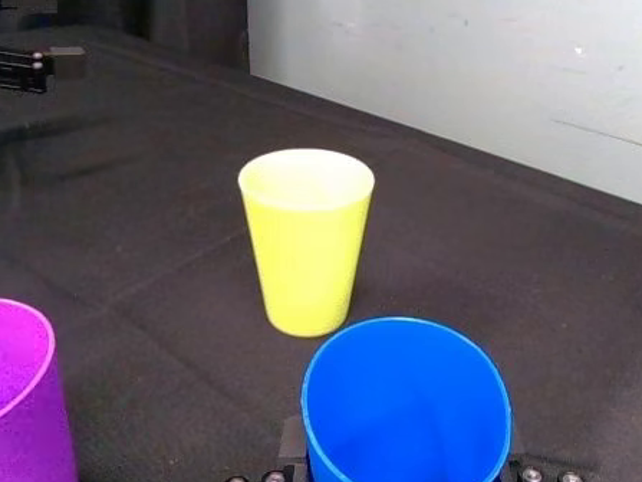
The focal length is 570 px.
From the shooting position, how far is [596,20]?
62.9 cm

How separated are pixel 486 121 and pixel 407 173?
14.59 inches

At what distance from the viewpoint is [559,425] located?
0.248 metres

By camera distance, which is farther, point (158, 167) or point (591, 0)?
point (591, 0)

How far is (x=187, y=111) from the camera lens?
1.851ft

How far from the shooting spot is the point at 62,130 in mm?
521

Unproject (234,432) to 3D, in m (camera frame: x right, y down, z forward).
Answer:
(-0.037, 0.083, 0.245)

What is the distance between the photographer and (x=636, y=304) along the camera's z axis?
321 millimetres

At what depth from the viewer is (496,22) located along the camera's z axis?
0.715 metres

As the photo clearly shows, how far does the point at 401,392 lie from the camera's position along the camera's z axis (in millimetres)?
179

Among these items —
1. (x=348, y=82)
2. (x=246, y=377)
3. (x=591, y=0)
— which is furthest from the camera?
(x=348, y=82)

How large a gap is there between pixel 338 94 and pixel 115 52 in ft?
1.194

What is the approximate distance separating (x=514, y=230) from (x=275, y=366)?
0.671 ft

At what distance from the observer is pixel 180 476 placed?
8.93 inches

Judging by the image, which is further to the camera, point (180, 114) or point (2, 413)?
point (180, 114)

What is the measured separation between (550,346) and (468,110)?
22.03 inches

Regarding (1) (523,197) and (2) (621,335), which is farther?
(1) (523,197)

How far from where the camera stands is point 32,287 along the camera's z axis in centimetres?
33.0

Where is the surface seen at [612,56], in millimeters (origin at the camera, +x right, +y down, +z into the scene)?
(335, -212, 631)

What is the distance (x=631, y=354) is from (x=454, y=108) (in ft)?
1.887

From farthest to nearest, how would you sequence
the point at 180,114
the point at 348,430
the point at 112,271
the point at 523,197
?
the point at 180,114
the point at 523,197
the point at 112,271
the point at 348,430

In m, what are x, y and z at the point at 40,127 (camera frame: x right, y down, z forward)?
(-0.248, -0.101, 0.522)

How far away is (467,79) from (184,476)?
0.681 m
